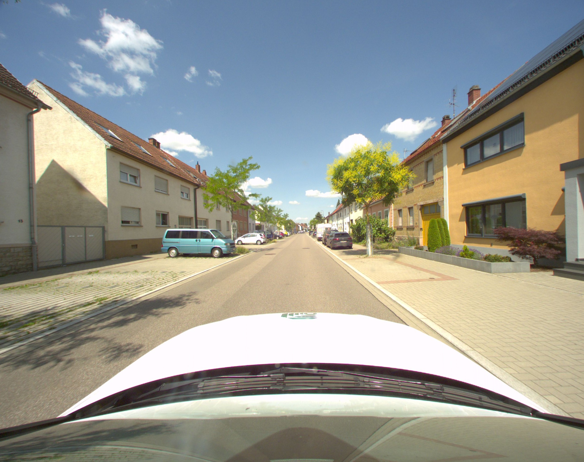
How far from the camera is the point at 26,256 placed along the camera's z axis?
9339 mm

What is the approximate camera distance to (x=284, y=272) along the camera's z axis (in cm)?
823

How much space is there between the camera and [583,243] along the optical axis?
6010mm

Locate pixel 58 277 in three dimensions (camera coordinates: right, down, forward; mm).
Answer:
(-8355, 1650, 7691)

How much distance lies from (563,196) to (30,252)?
19533 mm

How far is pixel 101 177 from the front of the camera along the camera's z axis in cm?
1334

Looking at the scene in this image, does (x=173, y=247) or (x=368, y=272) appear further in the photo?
(x=173, y=247)

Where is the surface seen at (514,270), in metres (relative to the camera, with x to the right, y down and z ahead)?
(6.66, 1.24, 6.67)

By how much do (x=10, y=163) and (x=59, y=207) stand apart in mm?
5674

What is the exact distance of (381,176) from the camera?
1073 cm

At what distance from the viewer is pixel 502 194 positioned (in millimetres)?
9377

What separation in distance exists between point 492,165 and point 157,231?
22.0m

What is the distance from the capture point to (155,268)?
9612mm

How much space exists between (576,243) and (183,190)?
84.5ft

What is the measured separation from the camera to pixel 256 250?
2043 centimetres

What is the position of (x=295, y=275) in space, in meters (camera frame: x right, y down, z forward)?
(-0.01, 1.58, 7.67)

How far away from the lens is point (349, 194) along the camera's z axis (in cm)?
1288

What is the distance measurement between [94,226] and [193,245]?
554 cm

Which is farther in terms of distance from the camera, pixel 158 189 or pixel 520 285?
pixel 158 189

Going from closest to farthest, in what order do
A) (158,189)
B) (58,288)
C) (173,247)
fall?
(58,288) → (173,247) → (158,189)

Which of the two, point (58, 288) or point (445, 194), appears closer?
point (58, 288)

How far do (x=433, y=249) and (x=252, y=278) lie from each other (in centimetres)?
968

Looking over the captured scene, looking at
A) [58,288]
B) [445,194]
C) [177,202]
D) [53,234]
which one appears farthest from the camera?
[177,202]
